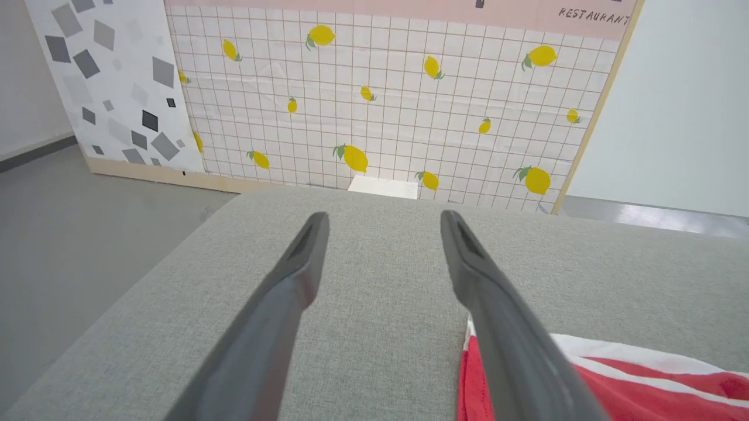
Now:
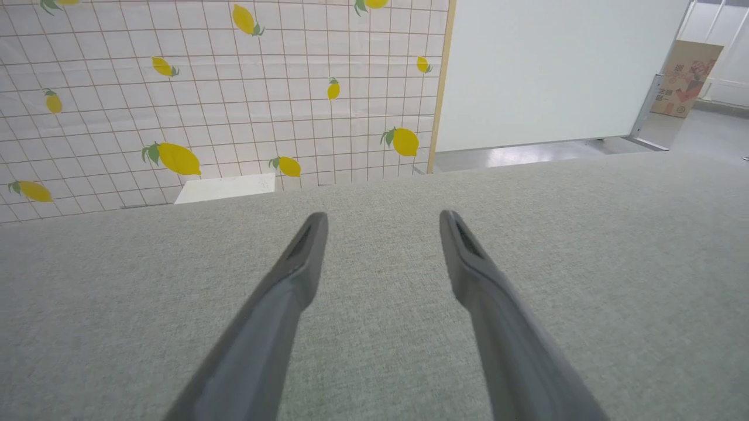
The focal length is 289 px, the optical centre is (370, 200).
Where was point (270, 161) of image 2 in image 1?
[417, 173]
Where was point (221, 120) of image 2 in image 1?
[392, 136]
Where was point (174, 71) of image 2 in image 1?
[373, 98]
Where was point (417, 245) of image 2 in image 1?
[551, 255]
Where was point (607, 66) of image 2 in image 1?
out of view
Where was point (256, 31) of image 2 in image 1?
[438, 76]
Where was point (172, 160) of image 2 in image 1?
[350, 158]
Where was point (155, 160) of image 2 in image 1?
[340, 156]
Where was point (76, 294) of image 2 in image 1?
[366, 228]
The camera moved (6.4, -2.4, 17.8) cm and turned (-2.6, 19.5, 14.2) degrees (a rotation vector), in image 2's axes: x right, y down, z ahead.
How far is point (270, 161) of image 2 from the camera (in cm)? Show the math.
In image 1: (417, 173)
Lens distortion: small
With the camera's turn undone = (417, 173) rotated by (2.6, -19.5, -14.2) degrees = (309, 161)
Disparity in x = 309 - 270 = 39 px
Pixels from centre = 309 - 370 = -61 px
Depth = (focal length * move right - pixels from centre * move ahead) / disparity = (289 * 6.4 - (-61) * 17.8) / 39 = (1849.6 - (-1085.8)) / 39 = 2935.4 / 39 = 75.3 cm
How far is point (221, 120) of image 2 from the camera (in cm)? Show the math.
In image 1: (392, 136)
Lens distortion: small
With the camera's turn undone = (392, 136) rotated by (2.6, -19.5, -14.2) degrees = (273, 128)
Disparity in x = 273 - 221 = 52 px
Pixels from centre = 273 - 370 = -97 px
Depth = (focal length * move right - pixels from centre * move ahead) / disparity = (289 * 6.4 - (-97) * 17.8) / 52 = (1849.6 - (-1726.6)) / 52 = 3576.2 / 52 = 68.8 cm
